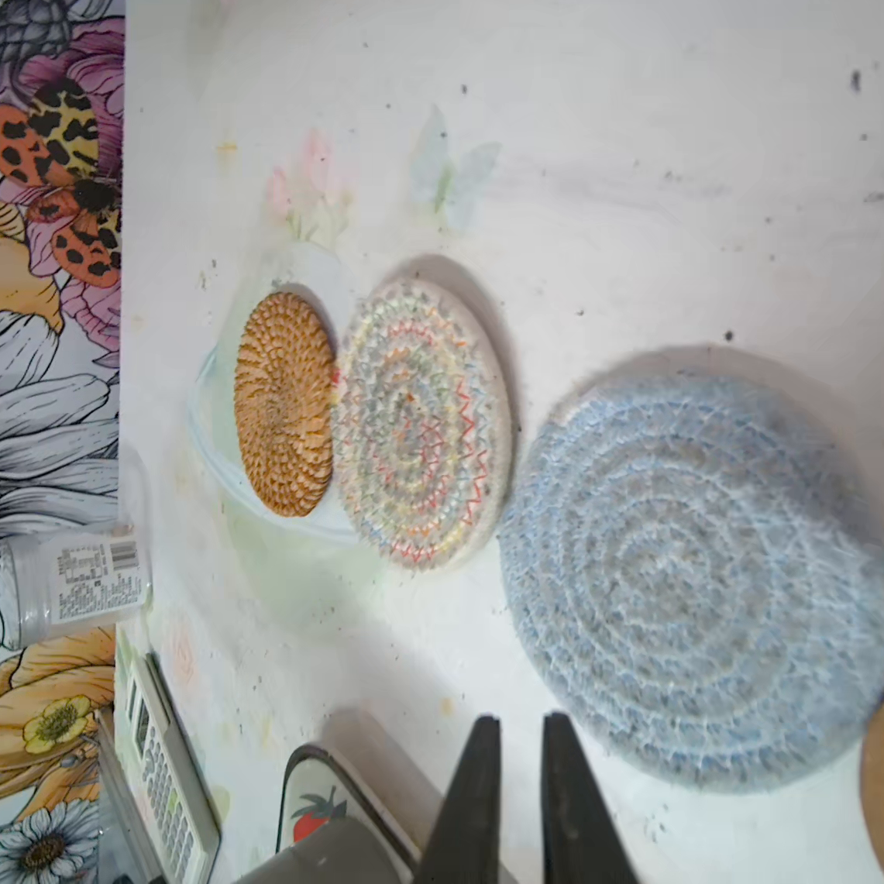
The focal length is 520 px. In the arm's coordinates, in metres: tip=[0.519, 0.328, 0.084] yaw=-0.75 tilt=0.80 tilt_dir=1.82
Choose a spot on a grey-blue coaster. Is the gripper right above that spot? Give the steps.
Grey-blue coaster: at (701, 565)
Spot straight below the gripper: (662, 632)
Offset right in the image ≈ 0.011 m
Offset up in the image ≈ 0.019 m
Image right, in the arm's axes = (cos(yaw), sin(yaw)) = (cos(-0.75), sin(-0.75)) = (0.732, -0.682)
Image up, in the arm's axes = (-sin(yaw), cos(yaw)) = (0.682, 0.732)
Move = offset right × image right + offset up × image up = 0.011 × (0.732, -0.682) + 0.019 × (0.682, 0.732) = (0.021, 0.006) m
Target = tip + move = (0.519, 0.328) + (0.021, 0.006) = (0.540, 0.334) m
Distance to move = √(0.021² + 0.006²) = 0.022 m
Lined up (within 0.02 m)? 0.022 ≥ 0.02, so no
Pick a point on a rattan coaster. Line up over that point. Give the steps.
Rattan coaster: at (283, 372)
Spot straight below the gripper: (662, 632)
Offset right in the image ≈ -0.203 m
Offset up in the image ≈ 0.074 m
Image right, in the arm's axes = (cos(yaw), sin(yaw)) = (cos(-0.75), sin(-0.75)) = (0.732, -0.682)
Image up, in the arm's axes = (-sin(yaw), cos(yaw)) = (0.682, 0.732)
Move = offset right × image right + offset up × image up = -0.203 × (0.732, -0.682) + 0.074 × (0.682, 0.732) = (-0.098, 0.193) m
Target = tip + move = (0.519, 0.328) + (-0.098, 0.193) = (0.421, 0.521) m
Distance to move = √((-0.098)² + 0.193²) = 0.216 m
Lined up already (within 0.02 m)? 0.216 ≥ 0.02, so no
